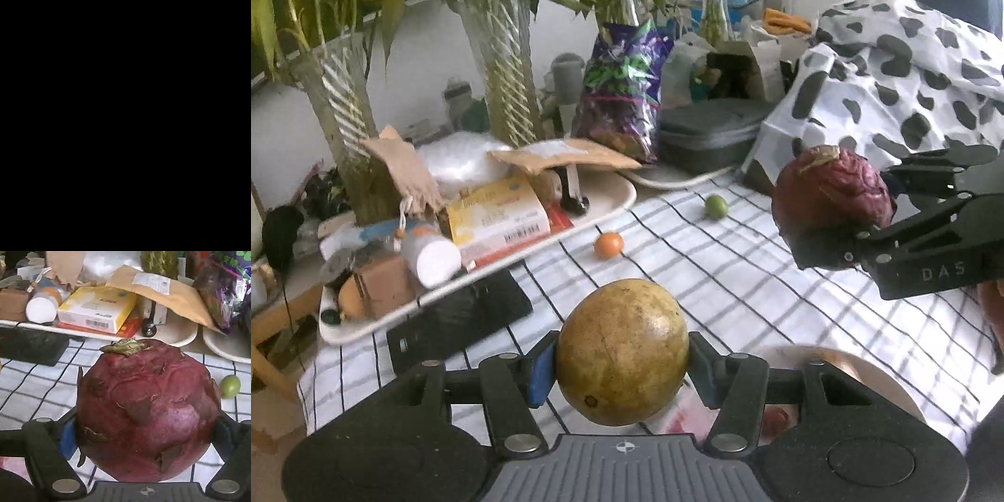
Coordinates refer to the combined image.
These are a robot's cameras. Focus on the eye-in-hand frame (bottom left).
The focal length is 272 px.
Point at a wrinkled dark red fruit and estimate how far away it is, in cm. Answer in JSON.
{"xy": [148, 413], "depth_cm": 9.5}
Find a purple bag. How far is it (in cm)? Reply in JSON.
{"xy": [244, 261], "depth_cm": 39.0}
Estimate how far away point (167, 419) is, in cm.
9.5
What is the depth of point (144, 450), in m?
0.094
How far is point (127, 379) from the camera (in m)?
0.104
